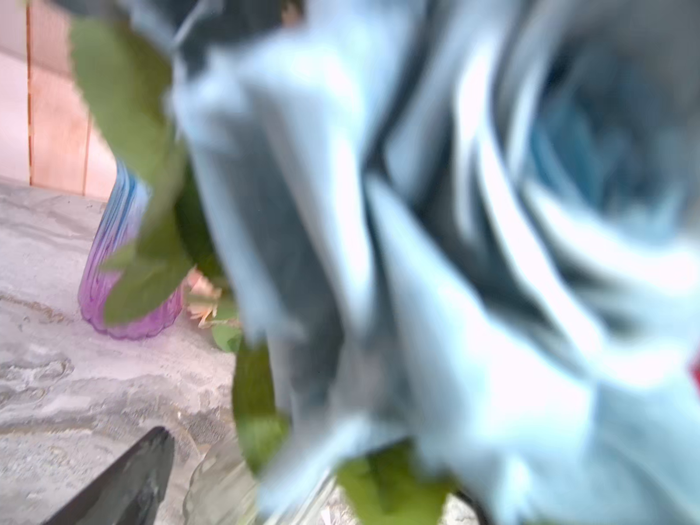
point column 20, row 273 depth from viewpoint ... 0.293 m
point column 485, row 468 depth from viewpoint ... 0.073 m
point column 44, row 241 depth from viewpoint ... 0.335 m
